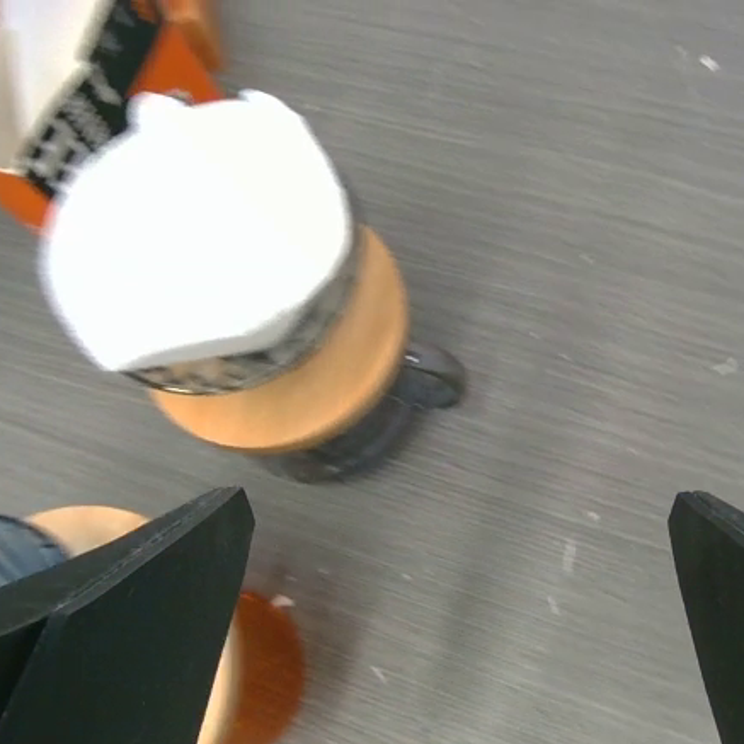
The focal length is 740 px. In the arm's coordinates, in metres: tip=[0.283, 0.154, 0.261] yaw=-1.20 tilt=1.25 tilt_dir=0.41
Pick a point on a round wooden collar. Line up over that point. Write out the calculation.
Round wooden collar: pixel (280, 417)
Spot straight below the gripper: (512, 628)
Gap right in the image: about -0.090 m
Gap up in the image: about 0.076 m
Image right, in the arm's axes = (cos(yaw), sin(yaw)) = (cos(-1.20), sin(-1.20)) = (0.362, -0.932)
Image up, in the arm's axes = (-sin(yaw), cos(yaw)) = (0.932, 0.362)
Move = gap right * image right + gap up * image up = -0.090 * (0.362, -0.932) + 0.076 * (0.932, 0.362) = (0.038, 0.111) m
New position = tip + move = (0.283, 0.154) + (0.038, 0.111) = (0.321, 0.265) m
Length of the move = sqrt(0.038^2 + 0.111^2) = 0.117 m
Lined up before moving (within 0.02 m)? 0.117 >= 0.02, so no
